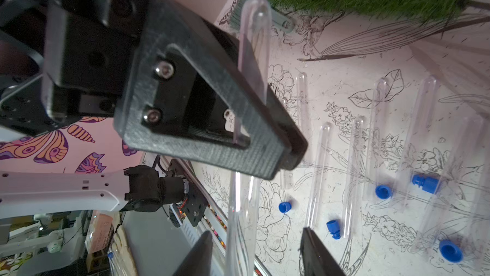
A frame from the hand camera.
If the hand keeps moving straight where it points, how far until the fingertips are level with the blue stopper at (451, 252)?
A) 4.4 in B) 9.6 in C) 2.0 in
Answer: C
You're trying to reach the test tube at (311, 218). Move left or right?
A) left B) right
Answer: B
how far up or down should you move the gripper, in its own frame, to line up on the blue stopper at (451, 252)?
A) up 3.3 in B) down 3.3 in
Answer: B
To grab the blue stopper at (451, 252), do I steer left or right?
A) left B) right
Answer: B
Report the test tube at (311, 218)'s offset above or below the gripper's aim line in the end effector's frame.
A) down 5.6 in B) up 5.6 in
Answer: A
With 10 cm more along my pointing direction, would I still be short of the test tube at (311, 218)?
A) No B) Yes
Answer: B
